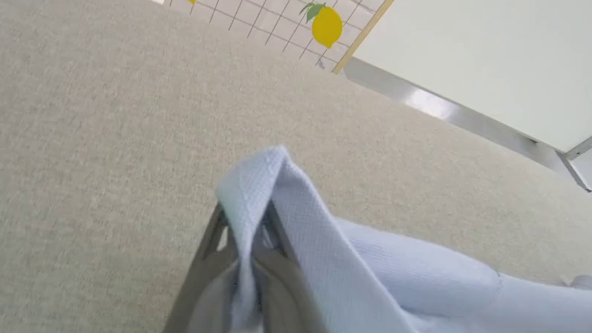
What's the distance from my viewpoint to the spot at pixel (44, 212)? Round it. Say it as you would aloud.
sixteen centimetres
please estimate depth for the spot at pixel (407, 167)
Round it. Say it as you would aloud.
thirty-six centimetres
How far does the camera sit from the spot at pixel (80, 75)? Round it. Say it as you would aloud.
twenty-three centimetres
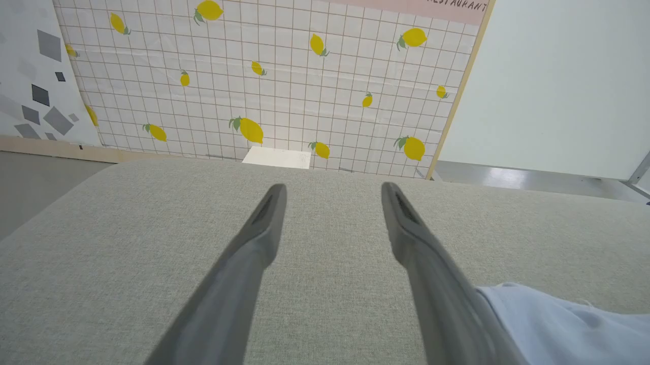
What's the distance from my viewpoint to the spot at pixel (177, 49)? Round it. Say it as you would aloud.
seventy-four centimetres
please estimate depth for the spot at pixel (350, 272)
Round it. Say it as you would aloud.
twenty-three centimetres
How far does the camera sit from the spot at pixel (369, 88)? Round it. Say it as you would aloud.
seventy-nine centimetres
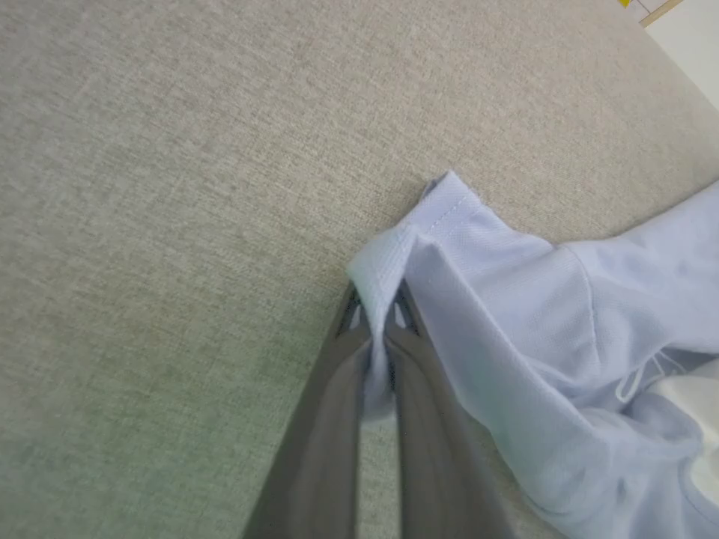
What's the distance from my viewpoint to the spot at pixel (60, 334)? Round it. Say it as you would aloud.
nine centimetres
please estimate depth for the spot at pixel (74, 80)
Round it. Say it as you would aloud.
ten centimetres
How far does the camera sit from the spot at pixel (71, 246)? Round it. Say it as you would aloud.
nine centimetres
